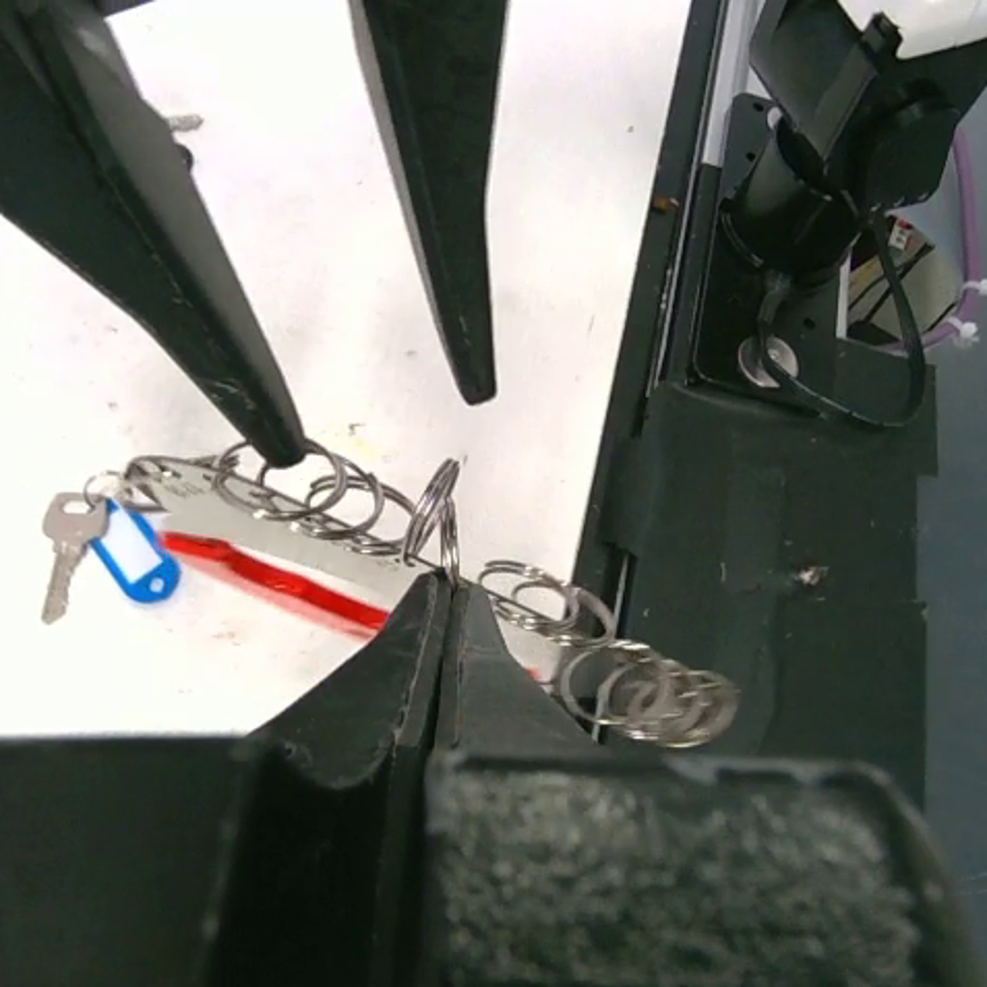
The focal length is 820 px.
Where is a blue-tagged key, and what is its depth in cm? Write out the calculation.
Location: (133, 553)
Edges: (108, 519), (164, 596)
Apparent size = √((164 - 108)² + (596 - 519)²) = 95 px
True size ≈ 3.9 cm
Distance from the camera = focal length · true size / apparent size = 820 · 3.9 / 95 = 33.7 cm
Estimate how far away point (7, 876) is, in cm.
3.1
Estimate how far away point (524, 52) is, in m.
0.457
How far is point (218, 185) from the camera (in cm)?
39.4
